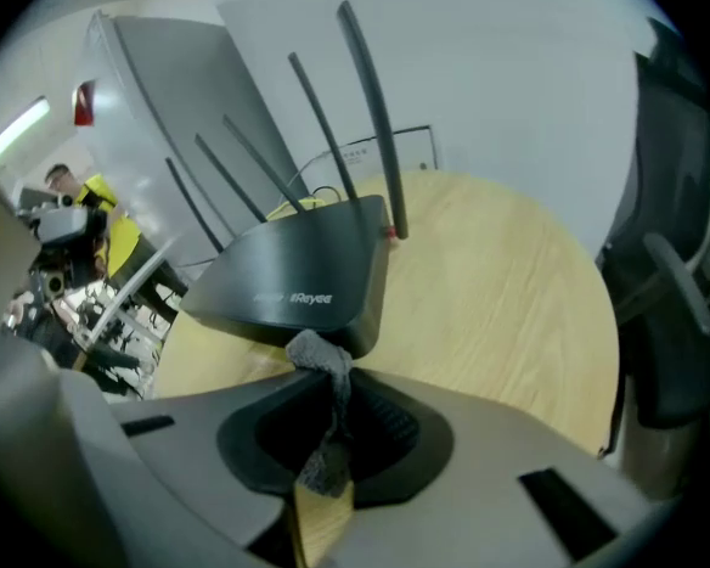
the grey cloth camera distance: 0.103 m
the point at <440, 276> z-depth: 0.154 m
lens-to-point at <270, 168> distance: 0.216 m
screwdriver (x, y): not found
